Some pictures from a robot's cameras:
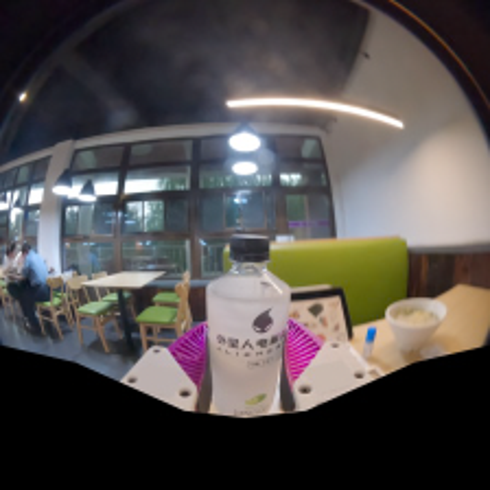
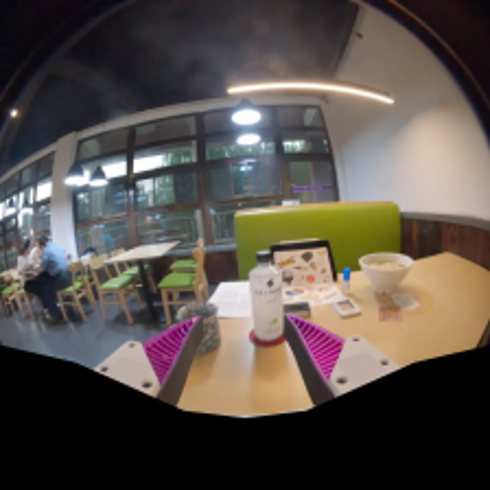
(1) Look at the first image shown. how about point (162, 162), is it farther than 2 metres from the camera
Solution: Yes.
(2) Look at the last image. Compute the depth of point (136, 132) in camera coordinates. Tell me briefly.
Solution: Depth: 2.31 metres.
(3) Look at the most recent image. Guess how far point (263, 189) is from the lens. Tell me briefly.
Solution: It's 2.56 metres away.
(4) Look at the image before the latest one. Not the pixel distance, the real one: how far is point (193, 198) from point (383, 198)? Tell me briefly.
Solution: About 2.24 metres, straight-line.
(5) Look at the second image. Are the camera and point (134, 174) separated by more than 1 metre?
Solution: Yes.
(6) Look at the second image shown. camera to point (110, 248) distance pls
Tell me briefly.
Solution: 2.59 metres.
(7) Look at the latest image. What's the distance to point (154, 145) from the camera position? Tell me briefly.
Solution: That's 2.39 metres.
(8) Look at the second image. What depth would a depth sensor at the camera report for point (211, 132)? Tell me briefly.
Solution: About 2.41 metres.
